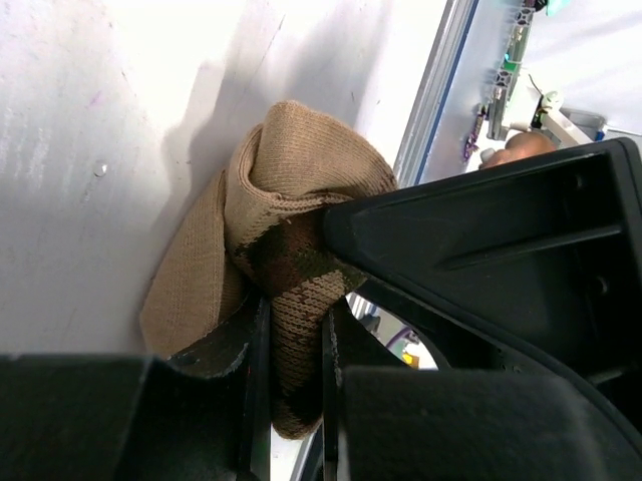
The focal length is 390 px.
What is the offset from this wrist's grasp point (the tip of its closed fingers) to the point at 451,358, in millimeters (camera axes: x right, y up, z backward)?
(70, -38, -39)

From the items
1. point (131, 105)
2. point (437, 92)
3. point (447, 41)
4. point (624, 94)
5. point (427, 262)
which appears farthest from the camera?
point (624, 94)

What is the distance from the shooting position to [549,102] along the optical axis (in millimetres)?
977

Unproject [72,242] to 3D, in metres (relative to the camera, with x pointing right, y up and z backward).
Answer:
(-0.054, 0.000, -0.085)

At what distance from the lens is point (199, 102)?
10.5 cm

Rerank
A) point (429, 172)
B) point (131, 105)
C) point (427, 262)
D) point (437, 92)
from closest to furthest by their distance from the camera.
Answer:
point (131, 105)
point (427, 262)
point (437, 92)
point (429, 172)

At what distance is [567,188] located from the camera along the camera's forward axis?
11.3 centimetres

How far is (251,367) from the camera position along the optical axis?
7.0 cm

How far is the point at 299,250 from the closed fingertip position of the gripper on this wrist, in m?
0.041

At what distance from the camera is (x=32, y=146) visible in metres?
0.072

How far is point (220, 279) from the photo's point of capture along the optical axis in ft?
0.343

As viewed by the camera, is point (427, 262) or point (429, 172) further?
point (429, 172)

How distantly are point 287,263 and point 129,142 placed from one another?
5.0 cm

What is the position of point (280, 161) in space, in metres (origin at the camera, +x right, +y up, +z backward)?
(-0.011, 0.022, -0.106)

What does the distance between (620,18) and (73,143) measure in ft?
4.084

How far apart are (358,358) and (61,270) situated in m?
0.067

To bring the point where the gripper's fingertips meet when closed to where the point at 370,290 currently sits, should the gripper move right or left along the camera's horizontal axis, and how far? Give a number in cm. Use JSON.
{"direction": "right", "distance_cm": 3.0}

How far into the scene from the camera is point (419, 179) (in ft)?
1.229

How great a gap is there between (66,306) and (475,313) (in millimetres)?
103

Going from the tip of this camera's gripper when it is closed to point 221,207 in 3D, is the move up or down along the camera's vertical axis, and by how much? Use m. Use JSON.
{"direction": "up", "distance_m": 0.028}

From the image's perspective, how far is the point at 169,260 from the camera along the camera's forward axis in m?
0.108

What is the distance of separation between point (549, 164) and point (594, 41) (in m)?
1.179

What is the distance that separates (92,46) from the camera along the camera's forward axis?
7.5cm

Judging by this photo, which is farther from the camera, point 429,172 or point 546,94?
point 546,94

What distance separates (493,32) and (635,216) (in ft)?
1.817

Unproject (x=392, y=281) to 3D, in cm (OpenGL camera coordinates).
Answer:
(2.0, -1.0, -10.7)
